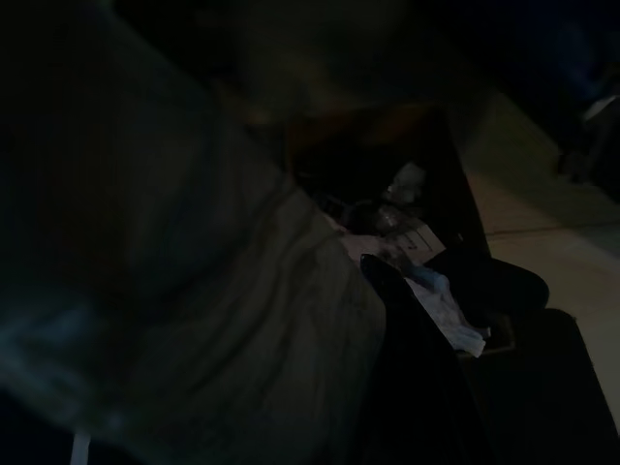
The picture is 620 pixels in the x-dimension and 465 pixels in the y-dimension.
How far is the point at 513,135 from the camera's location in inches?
36.32

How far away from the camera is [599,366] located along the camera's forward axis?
0.728 m

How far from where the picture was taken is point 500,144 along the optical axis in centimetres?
91.3

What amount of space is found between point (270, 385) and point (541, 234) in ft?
2.991

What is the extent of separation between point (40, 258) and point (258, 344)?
0.053 m

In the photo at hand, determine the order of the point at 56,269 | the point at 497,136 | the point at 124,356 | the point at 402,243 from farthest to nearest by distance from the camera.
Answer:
the point at 497,136 → the point at 402,243 → the point at 56,269 → the point at 124,356

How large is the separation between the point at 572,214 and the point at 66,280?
3.226ft

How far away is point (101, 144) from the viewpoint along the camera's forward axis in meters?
0.093

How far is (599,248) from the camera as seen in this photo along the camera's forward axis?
2.707ft

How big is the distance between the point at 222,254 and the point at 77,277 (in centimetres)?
2.9

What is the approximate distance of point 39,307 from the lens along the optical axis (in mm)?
82

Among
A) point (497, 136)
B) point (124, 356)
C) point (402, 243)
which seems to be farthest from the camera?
point (497, 136)

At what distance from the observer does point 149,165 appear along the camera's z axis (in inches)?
2.74

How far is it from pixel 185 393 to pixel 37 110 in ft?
0.241

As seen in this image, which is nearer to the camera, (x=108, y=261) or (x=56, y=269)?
(x=108, y=261)

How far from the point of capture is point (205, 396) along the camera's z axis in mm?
61

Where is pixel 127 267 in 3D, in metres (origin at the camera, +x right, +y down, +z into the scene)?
(-0.028, 0.006, 0.060)

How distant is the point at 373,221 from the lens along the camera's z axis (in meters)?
0.707

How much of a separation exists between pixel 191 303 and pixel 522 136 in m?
1.027

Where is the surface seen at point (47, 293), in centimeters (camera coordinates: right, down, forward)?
(-5.5, 1.3, 8.2)

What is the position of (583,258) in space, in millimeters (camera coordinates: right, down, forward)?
(562, 55, 818)

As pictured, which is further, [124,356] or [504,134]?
[504,134]
